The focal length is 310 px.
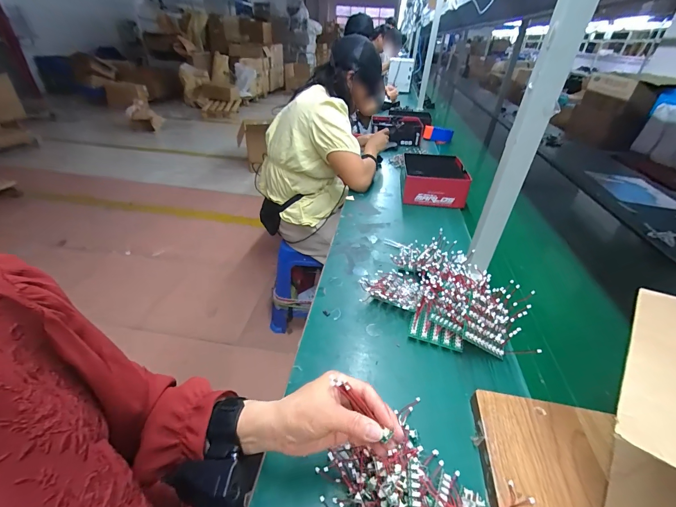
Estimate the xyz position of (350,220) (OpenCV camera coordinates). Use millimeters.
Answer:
(36, -94, 876)

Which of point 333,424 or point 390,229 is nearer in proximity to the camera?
point 333,424

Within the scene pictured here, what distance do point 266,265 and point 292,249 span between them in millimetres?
667

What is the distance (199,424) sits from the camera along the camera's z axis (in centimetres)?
32.3

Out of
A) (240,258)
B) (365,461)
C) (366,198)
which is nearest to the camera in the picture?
(365,461)

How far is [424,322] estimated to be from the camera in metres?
0.526

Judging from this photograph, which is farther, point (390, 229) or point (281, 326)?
point (281, 326)

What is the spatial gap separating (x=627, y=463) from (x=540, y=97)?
48.1cm

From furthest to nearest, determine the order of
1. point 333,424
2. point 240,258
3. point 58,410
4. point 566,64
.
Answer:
point 240,258
point 566,64
point 333,424
point 58,410

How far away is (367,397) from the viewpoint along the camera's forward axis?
1.009 ft

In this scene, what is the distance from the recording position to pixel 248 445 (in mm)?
320

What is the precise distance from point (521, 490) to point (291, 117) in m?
1.054

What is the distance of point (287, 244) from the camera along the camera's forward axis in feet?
4.144

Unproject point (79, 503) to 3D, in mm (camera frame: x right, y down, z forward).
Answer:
(-157, 152, 189)

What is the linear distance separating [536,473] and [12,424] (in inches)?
18.07

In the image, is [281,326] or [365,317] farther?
[281,326]

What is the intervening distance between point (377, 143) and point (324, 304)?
823mm

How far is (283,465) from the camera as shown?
365mm

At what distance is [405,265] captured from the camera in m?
0.648

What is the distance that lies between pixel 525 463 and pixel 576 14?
0.568 m

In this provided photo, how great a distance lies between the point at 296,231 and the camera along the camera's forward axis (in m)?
1.190

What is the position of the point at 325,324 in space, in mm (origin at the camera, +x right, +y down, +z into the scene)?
(-22, 125, 542)

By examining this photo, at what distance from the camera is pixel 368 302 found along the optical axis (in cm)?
59.3
